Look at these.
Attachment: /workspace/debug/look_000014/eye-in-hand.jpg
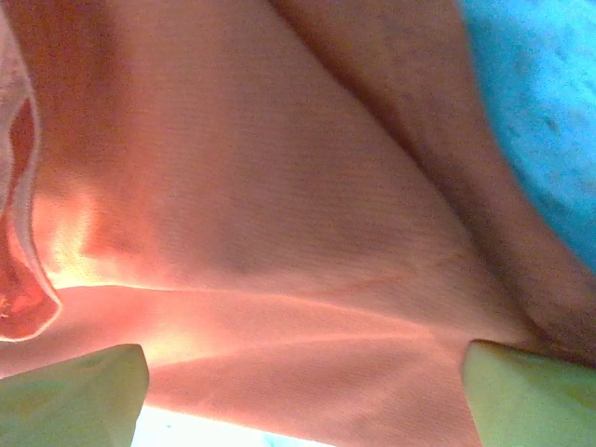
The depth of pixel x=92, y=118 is 10.7cm.
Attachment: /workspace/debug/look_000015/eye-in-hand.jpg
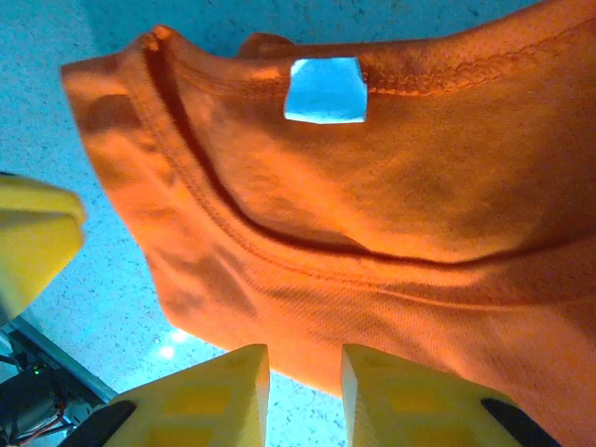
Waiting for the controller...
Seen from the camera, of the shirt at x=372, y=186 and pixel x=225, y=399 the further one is the shirt at x=372, y=186.
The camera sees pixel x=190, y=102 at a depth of 13.6cm.
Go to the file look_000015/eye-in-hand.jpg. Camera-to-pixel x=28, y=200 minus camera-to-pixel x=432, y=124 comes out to 6.0cm.
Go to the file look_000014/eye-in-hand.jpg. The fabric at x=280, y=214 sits 8.8cm from the camera.
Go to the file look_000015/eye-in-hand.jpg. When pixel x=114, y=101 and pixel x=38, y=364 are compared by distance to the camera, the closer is pixel x=114, y=101.
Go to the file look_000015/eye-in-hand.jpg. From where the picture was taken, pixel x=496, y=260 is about 10.6cm away.
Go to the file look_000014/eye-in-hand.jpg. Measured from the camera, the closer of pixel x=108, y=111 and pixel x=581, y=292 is pixel x=581, y=292.
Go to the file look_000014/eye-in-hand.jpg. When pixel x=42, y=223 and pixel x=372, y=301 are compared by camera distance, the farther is pixel x=42, y=223.
